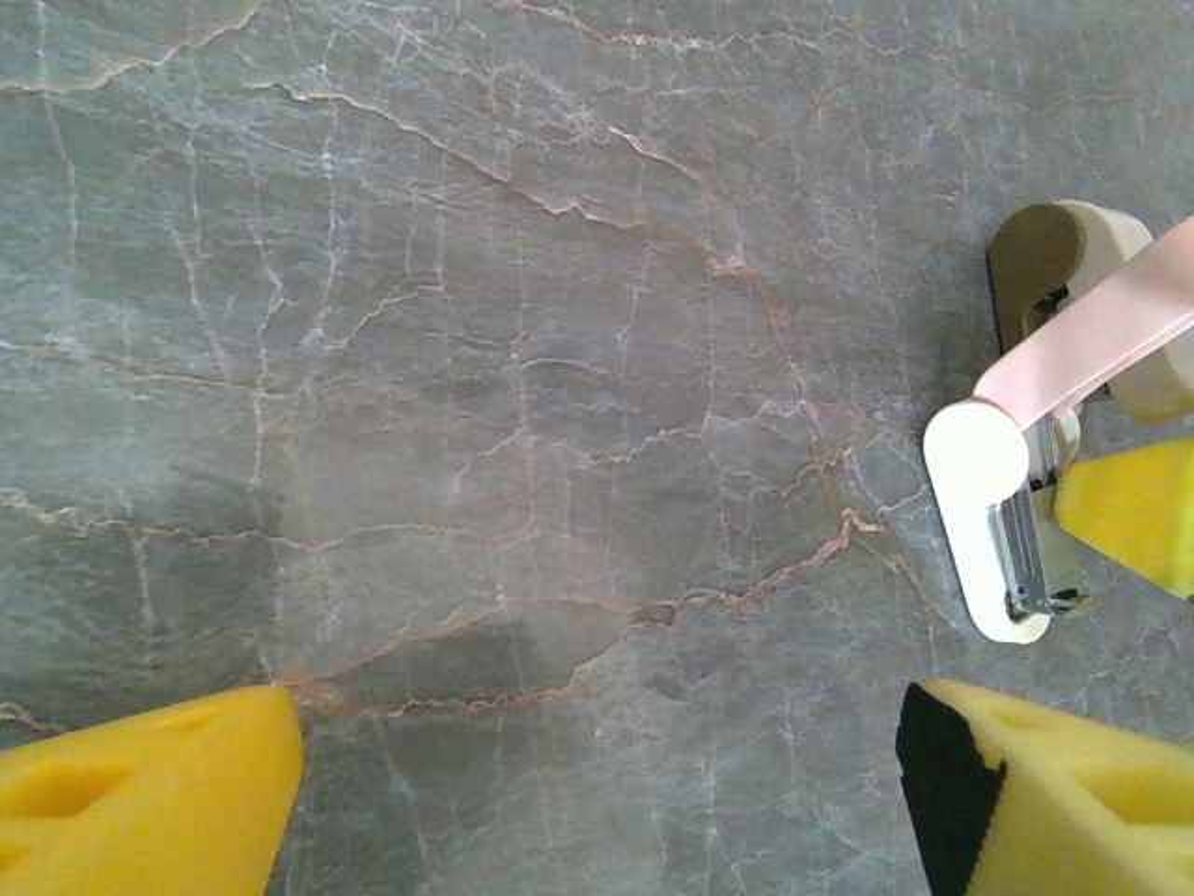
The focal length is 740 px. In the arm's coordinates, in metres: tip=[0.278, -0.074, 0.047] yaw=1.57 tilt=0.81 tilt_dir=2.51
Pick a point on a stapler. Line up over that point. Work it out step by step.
Stapler: pixel (1092, 294)
Where the gripper would land: (483, 685)
Gap right in the picture: about 0.117 m
Gap up in the picture: about 0.076 m
Picture right, in the arm's axes = (cos(yaw), sin(yaw)) = (cos(1.57), sin(1.57)) = (0.001, 1.000)
Picture up, in the arm's axes = (-sin(yaw), cos(yaw)) = (-1.000, 0.001)
Move = gap right * picture right + gap up * picture up = 0.117 * (0.001, 1.000) + 0.076 * (-1.000, 0.001) = (-0.076, 0.117) m
Goal = tip + move = (0.278, -0.074) + (-0.076, 0.117) = (0.202, 0.043) m
Length of the move = sqrt((-0.076)^2 + 0.117^2) = 0.140 m
Already lined up (within 0.02 m)? 0.140 >= 0.02, so no
